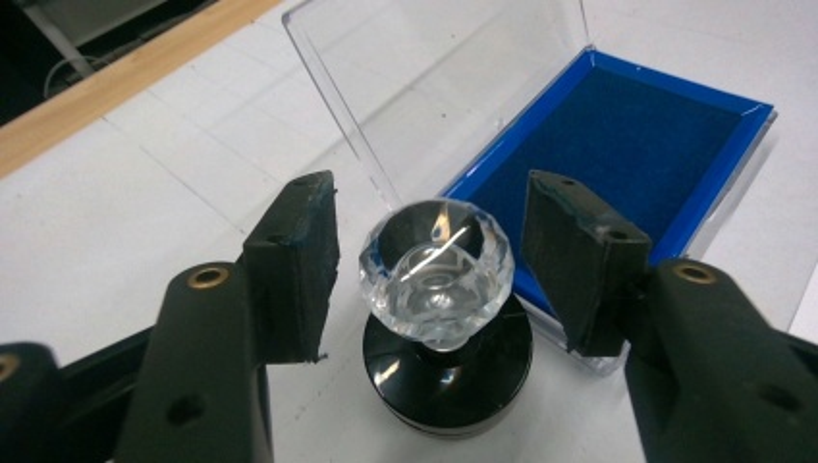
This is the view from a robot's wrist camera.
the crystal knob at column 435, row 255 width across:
3.3 centimeters
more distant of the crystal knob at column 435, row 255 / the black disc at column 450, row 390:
the black disc
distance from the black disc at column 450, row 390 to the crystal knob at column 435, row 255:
5.0 centimeters
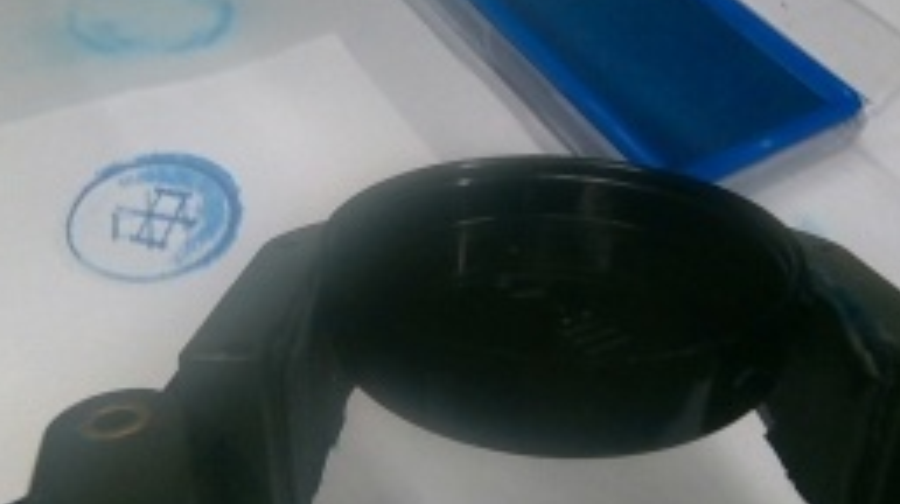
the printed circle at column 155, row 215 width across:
4.1 centimeters
